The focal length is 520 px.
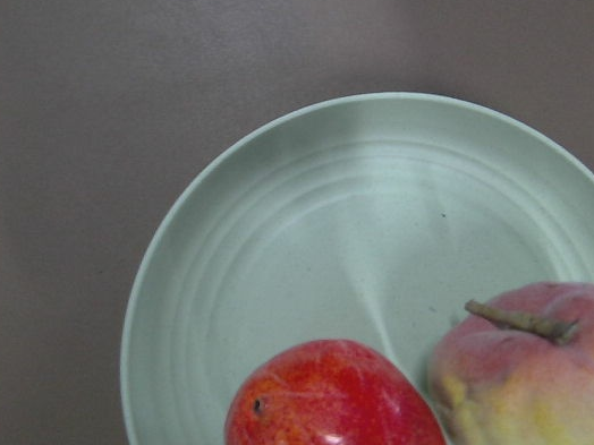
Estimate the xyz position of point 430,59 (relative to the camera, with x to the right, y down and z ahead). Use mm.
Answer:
(63, -78, 250)

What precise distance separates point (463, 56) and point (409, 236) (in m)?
0.09

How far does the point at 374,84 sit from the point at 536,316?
124mm

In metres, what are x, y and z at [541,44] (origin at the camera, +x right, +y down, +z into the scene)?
(0.118, -0.086, 0.255)

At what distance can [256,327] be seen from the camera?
9.17 inches

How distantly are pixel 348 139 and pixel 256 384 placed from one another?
110 mm

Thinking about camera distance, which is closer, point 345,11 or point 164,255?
point 164,255

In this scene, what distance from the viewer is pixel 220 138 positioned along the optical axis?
24.1cm

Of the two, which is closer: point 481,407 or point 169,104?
point 481,407

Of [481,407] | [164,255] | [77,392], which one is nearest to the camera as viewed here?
[481,407]

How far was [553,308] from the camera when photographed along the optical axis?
0.635 feet

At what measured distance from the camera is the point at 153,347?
21.5cm

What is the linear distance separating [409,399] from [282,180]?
10.2 centimetres

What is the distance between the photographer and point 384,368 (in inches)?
7.53

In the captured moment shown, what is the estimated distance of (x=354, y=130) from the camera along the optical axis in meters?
0.23

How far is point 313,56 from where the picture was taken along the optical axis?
24.5 cm

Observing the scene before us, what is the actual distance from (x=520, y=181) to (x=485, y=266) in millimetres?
41

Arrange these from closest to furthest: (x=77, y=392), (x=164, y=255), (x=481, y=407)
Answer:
(x=481, y=407) < (x=164, y=255) < (x=77, y=392)

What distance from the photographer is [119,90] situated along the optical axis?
23.7cm

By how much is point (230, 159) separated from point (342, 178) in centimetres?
5.4

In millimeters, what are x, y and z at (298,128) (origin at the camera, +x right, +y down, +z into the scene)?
(1, -40, 219)

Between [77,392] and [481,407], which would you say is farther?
[77,392]

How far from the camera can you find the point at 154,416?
21.2cm
